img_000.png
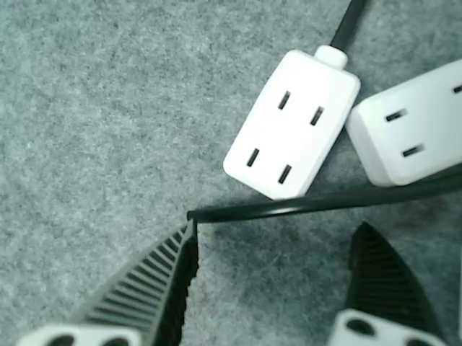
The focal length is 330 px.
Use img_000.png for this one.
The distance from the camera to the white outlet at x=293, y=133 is 11 cm.
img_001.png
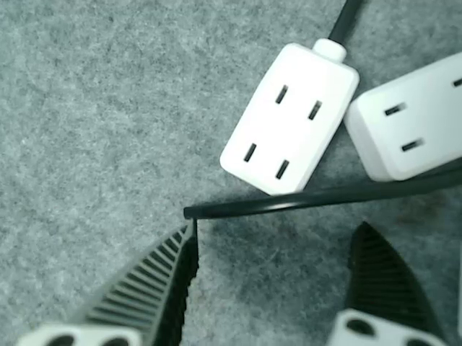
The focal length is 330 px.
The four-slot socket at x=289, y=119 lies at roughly 11 cm from the camera.
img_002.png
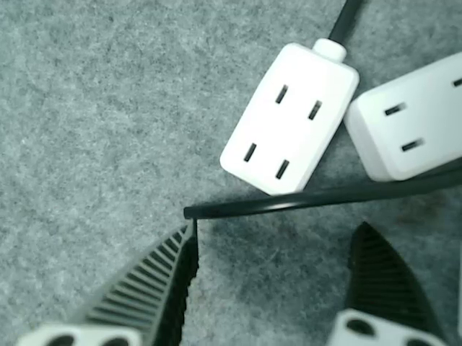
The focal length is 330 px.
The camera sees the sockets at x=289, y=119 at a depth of 11 cm.
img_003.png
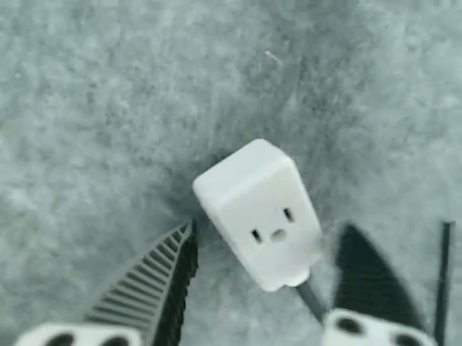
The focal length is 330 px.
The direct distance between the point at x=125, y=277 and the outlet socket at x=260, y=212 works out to 5 cm.
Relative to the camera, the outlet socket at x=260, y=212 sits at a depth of 11 cm.
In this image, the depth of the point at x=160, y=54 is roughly 11 cm.
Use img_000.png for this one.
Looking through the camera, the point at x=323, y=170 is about 13 cm away.
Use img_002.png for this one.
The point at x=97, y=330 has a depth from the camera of 7 cm.
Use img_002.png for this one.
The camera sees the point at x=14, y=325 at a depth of 15 cm.
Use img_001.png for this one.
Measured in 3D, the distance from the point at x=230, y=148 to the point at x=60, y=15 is 10 cm.
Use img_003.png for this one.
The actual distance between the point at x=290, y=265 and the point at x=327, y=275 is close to 4 cm.
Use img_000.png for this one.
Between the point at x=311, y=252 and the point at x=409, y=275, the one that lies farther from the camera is the point at x=311, y=252.
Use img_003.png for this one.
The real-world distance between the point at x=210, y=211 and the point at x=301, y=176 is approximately 5 cm.
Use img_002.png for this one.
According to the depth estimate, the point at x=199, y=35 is 13 cm from the camera.
